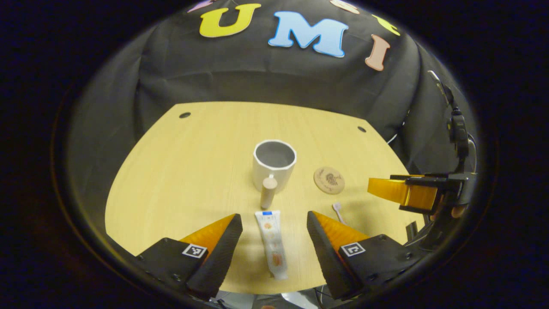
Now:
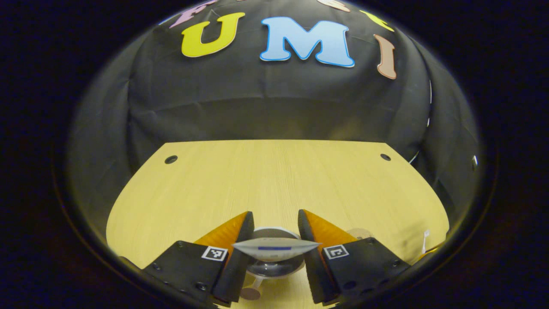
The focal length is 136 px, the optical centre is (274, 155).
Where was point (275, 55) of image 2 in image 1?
[280, 42]
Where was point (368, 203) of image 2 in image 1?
[340, 150]
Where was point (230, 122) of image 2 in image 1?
[236, 89]
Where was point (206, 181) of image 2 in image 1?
[217, 125]
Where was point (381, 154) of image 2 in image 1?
[358, 126]
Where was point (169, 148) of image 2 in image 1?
[182, 107]
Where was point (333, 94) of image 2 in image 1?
[323, 75]
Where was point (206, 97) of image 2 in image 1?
[219, 69]
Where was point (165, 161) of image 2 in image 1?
[180, 116]
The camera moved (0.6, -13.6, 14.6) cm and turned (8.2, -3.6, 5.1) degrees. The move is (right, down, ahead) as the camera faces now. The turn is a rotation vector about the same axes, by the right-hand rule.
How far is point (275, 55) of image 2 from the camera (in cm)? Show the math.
Same point in image 1: (280, 42)
Lens distortion: too large to triangulate
Estimated depth ≈ 45.4 cm
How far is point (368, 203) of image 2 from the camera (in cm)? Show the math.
Same point in image 1: (340, 150)
Lens distortion: too large to triangulate
Estimated depth ≈ 29.6 cm
